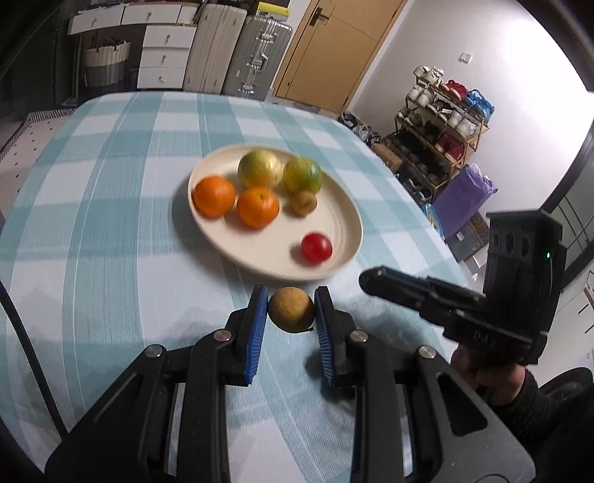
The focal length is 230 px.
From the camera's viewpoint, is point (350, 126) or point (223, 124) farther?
point (350, 126)

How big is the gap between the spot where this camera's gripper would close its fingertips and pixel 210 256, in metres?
0.096

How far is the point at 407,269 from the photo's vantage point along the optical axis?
0.290m

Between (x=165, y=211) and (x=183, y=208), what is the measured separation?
20 mm

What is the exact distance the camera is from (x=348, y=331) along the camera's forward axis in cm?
8.5

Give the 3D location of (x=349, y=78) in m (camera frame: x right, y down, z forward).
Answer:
(0.632, -1.685, 2.023)

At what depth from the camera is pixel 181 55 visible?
102.5 cm

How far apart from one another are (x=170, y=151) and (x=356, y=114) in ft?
8.349

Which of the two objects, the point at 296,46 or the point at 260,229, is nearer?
the point at 260,229

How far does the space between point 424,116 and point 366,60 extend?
1.056 metres

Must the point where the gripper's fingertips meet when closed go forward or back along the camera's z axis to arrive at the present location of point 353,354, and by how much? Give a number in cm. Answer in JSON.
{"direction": "back", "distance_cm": 5.7}

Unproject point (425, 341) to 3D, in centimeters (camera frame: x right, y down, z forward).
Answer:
(16.2, 13.1, 21.8)

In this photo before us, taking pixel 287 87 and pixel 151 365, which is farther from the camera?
pixel 287 87

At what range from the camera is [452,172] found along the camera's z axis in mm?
1297

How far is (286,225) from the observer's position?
0.816ft

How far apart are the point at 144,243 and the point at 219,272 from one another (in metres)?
0.074

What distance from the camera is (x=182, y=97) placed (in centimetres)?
38.1

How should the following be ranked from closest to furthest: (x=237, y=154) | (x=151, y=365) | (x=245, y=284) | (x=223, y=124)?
(x=151, y=365)
(x=245, y=284)
(x=237, y=154)
(x=223, y=124)

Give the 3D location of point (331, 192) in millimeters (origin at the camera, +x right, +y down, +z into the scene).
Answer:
(54, -55, 304)

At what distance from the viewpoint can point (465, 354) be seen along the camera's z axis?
137mm

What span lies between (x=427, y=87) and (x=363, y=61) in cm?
98.1

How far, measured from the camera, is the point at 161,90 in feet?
3.875

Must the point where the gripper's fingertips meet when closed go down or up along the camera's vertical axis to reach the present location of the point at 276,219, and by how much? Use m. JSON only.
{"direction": "up", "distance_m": 0.049}

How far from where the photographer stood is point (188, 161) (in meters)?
0.262

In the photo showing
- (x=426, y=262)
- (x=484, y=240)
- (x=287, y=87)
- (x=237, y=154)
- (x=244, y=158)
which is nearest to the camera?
(x=244, y=158)

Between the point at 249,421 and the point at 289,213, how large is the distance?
21.5cm

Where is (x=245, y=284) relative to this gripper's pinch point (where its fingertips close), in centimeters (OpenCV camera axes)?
(-3.9, 0.9, 6.0)
